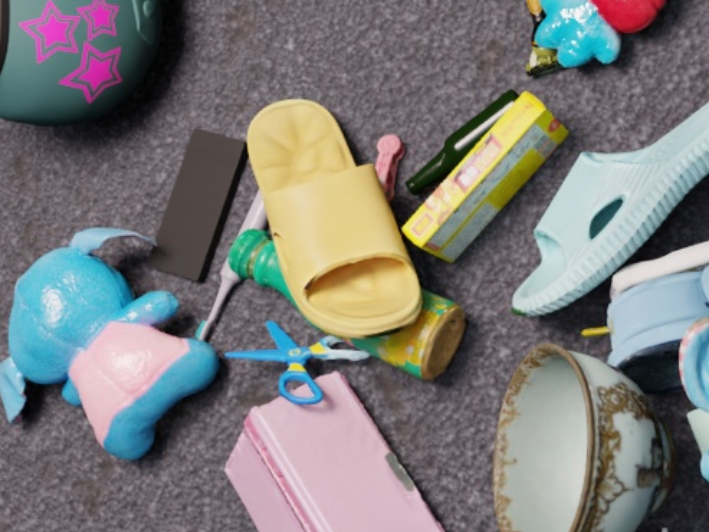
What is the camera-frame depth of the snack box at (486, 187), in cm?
108.8
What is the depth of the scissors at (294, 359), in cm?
111.4
